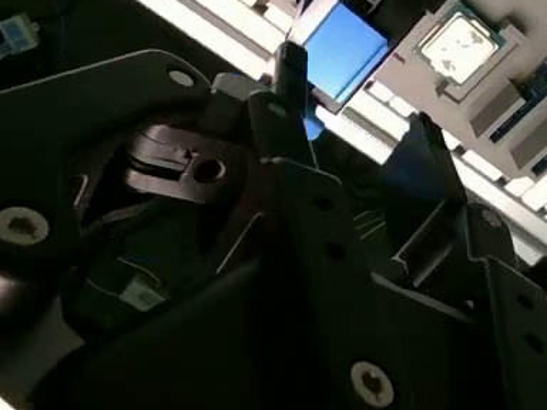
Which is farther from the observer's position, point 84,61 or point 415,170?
point 84,61

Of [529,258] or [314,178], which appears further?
[529,258]

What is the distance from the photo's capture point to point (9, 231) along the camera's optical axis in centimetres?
6.8

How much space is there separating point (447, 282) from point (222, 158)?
0.05 m

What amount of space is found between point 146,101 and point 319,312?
0.164 feet

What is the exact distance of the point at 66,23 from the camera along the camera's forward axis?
1.20 meters

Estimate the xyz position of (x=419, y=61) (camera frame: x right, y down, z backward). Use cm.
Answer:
(8.6, -8.4, -32.0)

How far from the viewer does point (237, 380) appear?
0.07 metres

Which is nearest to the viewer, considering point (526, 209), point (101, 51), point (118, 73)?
point (118, 73)

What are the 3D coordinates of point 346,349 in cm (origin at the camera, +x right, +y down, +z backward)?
(0.9, 1.7, -6.9)

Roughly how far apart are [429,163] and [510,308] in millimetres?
52

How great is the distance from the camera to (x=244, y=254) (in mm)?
97

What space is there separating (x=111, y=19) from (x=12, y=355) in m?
1.23

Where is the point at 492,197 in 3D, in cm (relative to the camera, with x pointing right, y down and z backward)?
(15.2, -0.5, -38.3)

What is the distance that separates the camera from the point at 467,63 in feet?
1.02

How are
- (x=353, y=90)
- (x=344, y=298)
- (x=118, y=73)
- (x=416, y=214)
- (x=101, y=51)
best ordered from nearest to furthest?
(x=344, y=298)
(x=118, y=73)
(x=416, y=214)
(x=353, y=90)
(x=101, y=51)

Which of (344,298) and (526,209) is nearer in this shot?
(344,298)

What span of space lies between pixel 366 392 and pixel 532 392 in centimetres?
2.7

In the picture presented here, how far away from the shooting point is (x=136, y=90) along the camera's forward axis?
0.10 m

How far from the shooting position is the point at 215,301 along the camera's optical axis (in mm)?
77

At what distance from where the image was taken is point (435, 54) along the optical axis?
1.013ft

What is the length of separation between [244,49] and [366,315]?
28.7cm

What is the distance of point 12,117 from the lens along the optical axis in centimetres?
8.2
